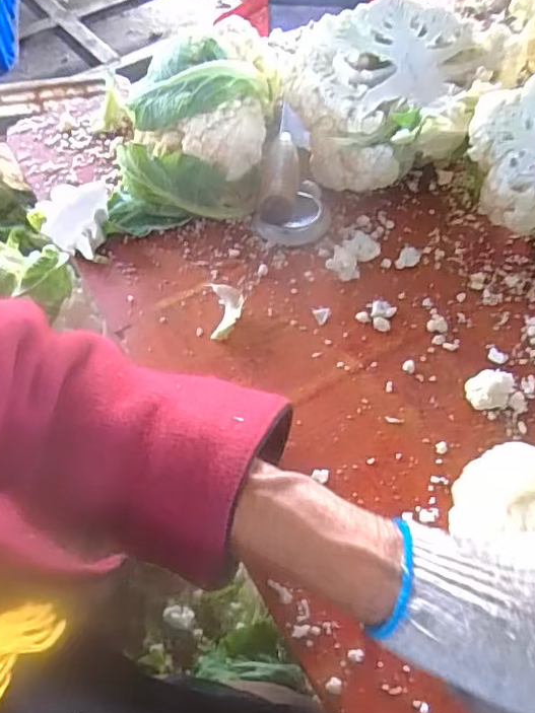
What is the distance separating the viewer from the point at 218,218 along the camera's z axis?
48.2 cm

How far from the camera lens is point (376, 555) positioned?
0.232 metres

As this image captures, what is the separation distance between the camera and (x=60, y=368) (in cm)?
29.0

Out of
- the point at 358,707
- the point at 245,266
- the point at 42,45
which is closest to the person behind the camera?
the point at 358,707

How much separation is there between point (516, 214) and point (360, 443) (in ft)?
0.659

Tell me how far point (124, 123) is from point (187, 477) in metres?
0.431

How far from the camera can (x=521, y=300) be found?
1.397 feet

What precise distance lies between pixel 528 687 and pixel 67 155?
1.780 ft

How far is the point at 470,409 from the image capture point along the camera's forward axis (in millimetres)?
374

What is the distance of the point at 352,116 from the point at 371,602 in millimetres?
348

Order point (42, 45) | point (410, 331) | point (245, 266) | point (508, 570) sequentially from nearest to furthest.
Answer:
point (508, 570) < point (410, 331) < point (245, 266) < point (42, 45)

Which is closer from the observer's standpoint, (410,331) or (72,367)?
(72,367)

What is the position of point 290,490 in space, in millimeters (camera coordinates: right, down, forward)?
(10, 58, 255)

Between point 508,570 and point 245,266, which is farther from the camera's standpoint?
point 245,266

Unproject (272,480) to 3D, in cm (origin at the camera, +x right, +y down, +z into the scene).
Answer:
(0.2, 5.4, 25.9)

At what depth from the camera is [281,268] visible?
1.488ft

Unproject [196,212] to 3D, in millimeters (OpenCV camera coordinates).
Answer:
(-58, -118, 481)

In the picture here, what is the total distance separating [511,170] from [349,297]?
141 millimetres

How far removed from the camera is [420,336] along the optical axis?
411 millimetres

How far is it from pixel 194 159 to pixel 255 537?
0.304m

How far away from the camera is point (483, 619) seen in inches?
8.33

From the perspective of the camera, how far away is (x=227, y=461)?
26.0 cm

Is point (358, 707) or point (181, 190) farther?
point (181, 190)
